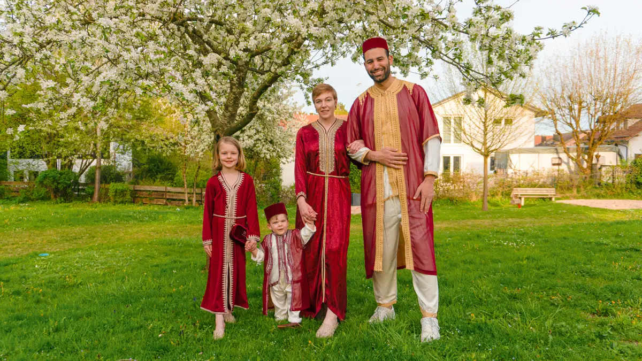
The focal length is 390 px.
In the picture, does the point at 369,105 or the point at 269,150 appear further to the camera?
the point at 269,150

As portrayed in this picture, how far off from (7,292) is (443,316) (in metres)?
5.24

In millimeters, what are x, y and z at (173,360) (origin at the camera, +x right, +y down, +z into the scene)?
(-1153, 1411, 3014)

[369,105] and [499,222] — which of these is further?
[499,222]

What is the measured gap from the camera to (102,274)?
572 centimetres

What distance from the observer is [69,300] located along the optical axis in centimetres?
441

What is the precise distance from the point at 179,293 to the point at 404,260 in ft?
9.39

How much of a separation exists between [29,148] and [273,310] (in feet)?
61.9

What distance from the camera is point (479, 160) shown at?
2447 centimetres

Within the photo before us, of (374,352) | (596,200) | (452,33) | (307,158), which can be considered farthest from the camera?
(596,200)

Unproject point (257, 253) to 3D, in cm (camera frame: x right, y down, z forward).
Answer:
(-61, 70, 368)

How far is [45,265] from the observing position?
6.31 m

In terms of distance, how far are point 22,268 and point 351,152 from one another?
5938mm

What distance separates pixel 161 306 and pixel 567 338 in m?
3.92

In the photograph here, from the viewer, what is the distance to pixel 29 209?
13.4 m

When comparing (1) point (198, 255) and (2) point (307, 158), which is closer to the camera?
(2) point (307, 158)

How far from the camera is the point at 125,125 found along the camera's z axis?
16.7 metres

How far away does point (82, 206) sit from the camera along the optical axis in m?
15.8

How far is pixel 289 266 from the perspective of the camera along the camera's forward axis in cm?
370

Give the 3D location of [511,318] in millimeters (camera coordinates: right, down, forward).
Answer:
(1786, 1296, 3617)

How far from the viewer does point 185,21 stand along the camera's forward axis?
550 centimetres

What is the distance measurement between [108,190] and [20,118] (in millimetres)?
4419

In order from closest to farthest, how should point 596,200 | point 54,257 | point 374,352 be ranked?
1. point 374,352
2. point 54,257
3. point 596,200
